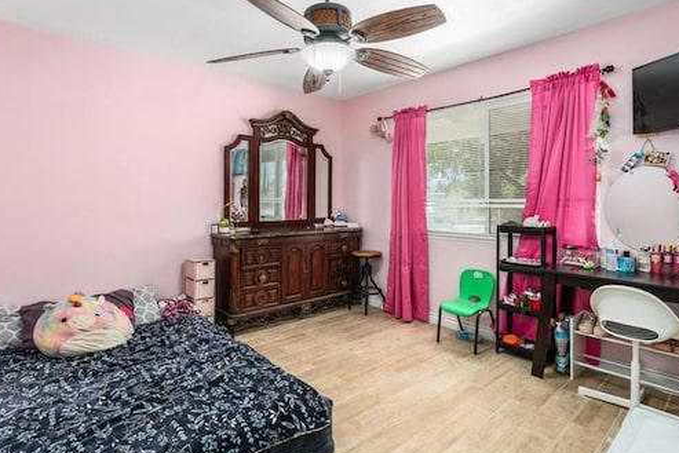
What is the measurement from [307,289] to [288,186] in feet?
3.95

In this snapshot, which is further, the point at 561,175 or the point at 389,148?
the point at 389,148

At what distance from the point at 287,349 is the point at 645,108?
3.22 meters

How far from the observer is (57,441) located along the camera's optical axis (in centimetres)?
160

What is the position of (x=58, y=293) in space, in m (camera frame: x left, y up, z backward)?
(2.27, -0.54, -3.03)

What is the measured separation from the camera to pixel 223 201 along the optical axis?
3.94m

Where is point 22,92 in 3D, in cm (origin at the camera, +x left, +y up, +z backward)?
(242, 102, -281)

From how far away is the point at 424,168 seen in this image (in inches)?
157

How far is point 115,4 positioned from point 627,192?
3.80 meters

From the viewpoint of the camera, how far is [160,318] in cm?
318

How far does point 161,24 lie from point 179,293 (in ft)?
7.84

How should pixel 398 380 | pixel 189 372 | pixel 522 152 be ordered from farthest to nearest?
pixel 522 152, pixel 398 380, pixel 189 372

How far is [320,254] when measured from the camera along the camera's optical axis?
14.0 feet

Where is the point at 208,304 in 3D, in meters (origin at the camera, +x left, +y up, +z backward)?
(1.27, -0.75, -3.64)

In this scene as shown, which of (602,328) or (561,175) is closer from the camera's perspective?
(602,328)

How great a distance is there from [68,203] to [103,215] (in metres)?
0.27

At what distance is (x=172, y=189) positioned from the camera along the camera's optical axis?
3.61 m

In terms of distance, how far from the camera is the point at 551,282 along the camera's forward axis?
2.74m

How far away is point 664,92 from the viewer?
7.76 feet

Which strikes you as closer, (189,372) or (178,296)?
(189,372)

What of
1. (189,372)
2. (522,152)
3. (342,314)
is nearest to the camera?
(189,372)

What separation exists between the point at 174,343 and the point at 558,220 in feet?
10.0

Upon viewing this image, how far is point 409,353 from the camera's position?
3272 millimetres
